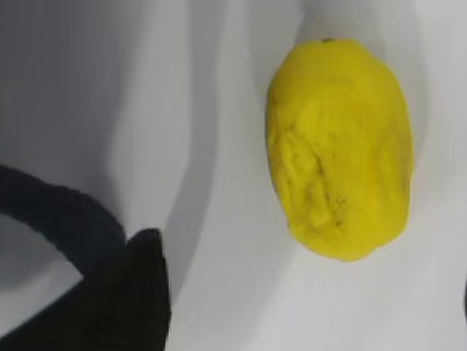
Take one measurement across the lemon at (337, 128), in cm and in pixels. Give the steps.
Physical size ~ 7.2 cm
Endpoints: (328, 41), (352, 261)
Apparent size = sqrt((352 - 328)**2 + (261 - 41)**2) = 221 px
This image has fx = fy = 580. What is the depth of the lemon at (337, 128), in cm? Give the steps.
Depth = focal length * physical size / apparent size = 580 * 7.2 / 221 = 18.9 cm
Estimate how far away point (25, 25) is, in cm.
21.8
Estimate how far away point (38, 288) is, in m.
0.23
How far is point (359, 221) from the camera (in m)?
0.18
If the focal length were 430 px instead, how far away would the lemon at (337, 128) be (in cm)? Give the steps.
Depth = focal length * physical size / apparent size = 430 * 7.2 / 221 = 14.0 cm
